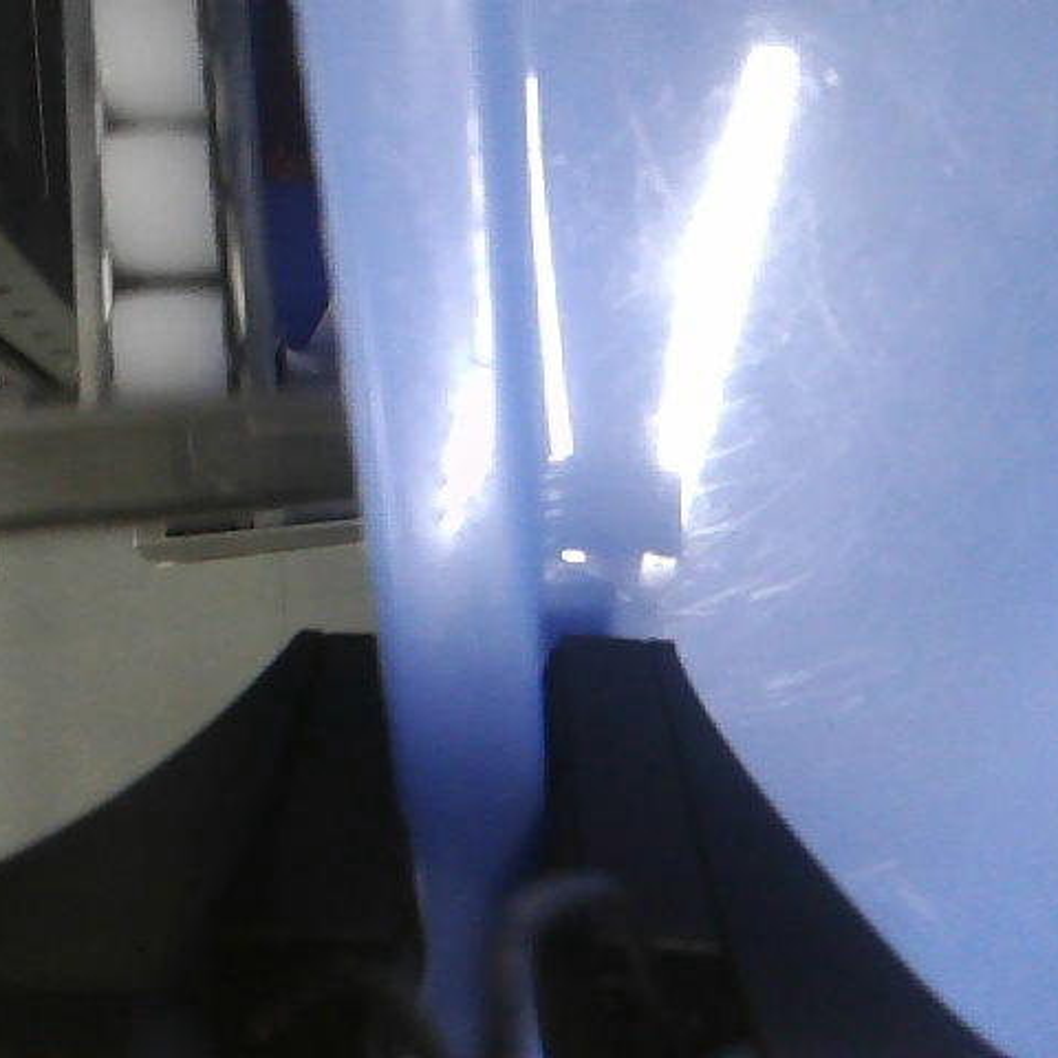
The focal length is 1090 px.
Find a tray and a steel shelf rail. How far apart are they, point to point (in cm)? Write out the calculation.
Tray: pixel (926, 441), depth ≈ 15.0 cm
Steel shelf rail: pixel (47, 463), depth ≈ 24.3 cm
Offset across the image ≈ 15.5 cm
Depth offset = 24.3 - 15.0 = 9.3 cm
Distance = sqrt(offset across the image^2 + depth offset^2) = sqrt(15.5^2 + 9.3^2) = 18.1 cm
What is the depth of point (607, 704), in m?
0.098
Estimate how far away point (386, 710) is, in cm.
9.7
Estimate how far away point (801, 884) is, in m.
0.075
